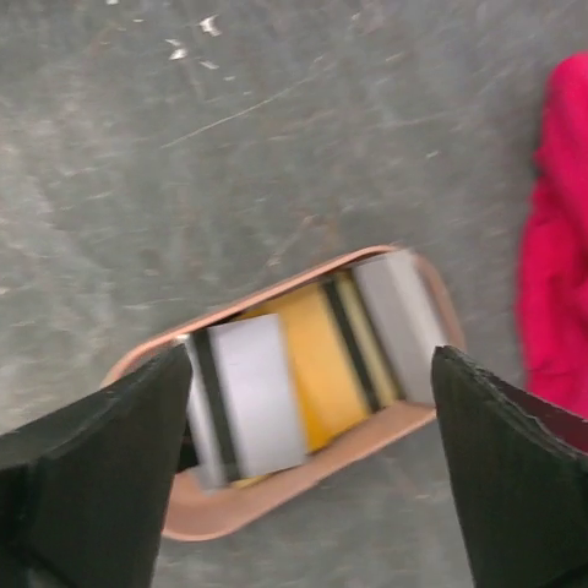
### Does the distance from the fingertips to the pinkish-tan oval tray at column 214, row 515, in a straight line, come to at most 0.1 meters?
No.

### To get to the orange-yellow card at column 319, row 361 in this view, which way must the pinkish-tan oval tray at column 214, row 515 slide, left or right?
right

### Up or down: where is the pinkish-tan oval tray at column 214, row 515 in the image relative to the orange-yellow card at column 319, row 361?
down

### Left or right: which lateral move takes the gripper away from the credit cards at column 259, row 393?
right

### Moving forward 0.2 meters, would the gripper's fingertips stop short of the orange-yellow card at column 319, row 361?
No.

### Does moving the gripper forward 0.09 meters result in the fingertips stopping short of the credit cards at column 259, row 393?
No.

